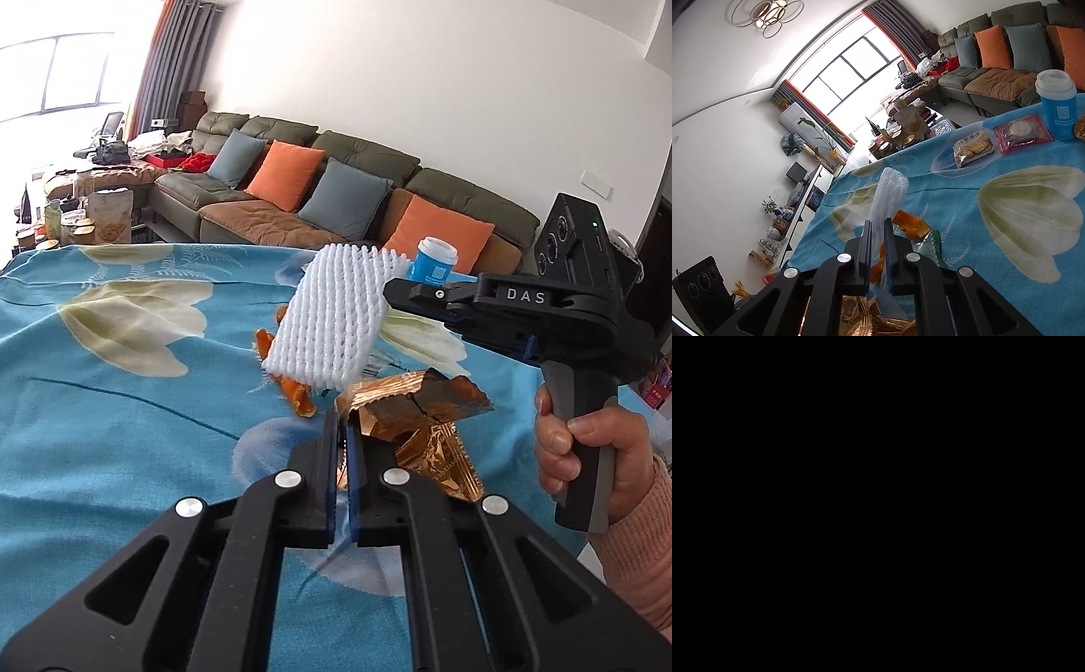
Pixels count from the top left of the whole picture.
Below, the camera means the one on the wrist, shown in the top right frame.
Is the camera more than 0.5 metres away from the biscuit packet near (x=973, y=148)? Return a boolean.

false

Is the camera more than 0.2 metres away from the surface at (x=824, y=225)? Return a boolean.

true

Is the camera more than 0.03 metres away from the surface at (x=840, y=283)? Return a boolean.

true

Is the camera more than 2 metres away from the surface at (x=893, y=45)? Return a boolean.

true

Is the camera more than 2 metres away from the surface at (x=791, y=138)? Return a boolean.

true

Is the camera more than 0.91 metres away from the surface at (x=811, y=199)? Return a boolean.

true

